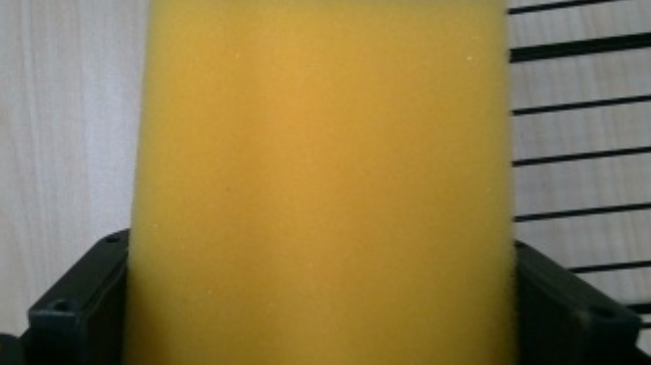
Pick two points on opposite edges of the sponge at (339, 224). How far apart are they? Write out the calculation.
True size ≈ 6.4 cm
Opposite edges: (133, 224), (511, 224)
Size in the image = 511 − 133 = 378 px
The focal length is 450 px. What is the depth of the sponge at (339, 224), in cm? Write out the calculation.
Distance from the camera = focal length × true size / size in the image = 450 × 6.4 / 378 = 7.6 cm
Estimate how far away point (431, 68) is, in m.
0.07
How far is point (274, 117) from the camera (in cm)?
7.2
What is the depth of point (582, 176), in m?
0.17
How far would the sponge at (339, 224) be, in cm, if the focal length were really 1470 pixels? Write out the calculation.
Distance from the camera = focal length × true size / size in the image = 1470 × 6.4 / 378 = 24.9 cm
